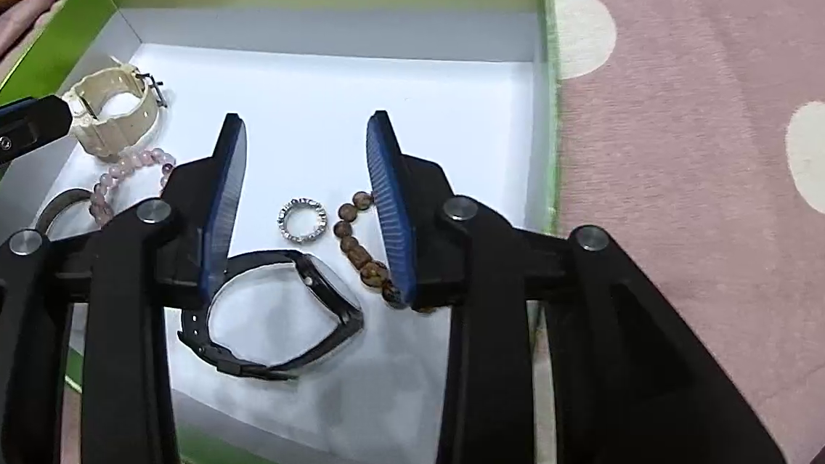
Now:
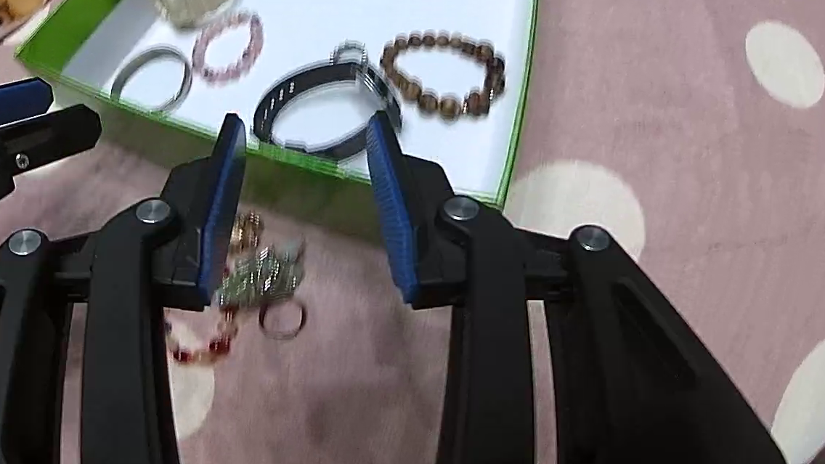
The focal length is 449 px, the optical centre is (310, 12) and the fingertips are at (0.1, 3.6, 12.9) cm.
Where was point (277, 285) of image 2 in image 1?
out of view
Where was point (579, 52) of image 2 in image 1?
[594, 193]
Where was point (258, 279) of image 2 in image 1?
out of view
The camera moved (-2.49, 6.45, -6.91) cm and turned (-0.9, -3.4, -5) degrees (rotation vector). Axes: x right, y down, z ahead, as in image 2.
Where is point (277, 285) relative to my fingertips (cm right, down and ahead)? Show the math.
Same point in image 1: out of view, so can't triangulate
Depth by eye ~ 16.4 cm
Right of the camera ~ -1.4 cm
Down from the camera ~ 11.6 cm
Offset = (right, down, depth) - fingertips = (-1.4, 11.6, 16.4) - (0.1, 3.6, 12.9) = (-1.5, 8.0, 3.5) cm
Is that point where the fingertips would close? no
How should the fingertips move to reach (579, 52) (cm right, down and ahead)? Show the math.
Same point in image 1: (594, 193)
Lens distortion: too large to triangulate
Depth by eye ~ 21.5 cm
Right of the camera ~ 14.9 cm
Down from the camera ~ 2.2 cm
Offset = (right, down, depth) - fingertips = (14.9, 2.2, 21.5) - (0.1, 3.6, 12.9) = (14.8, -1.4, 8.6) cm
Is that point where the fingertips would close? no
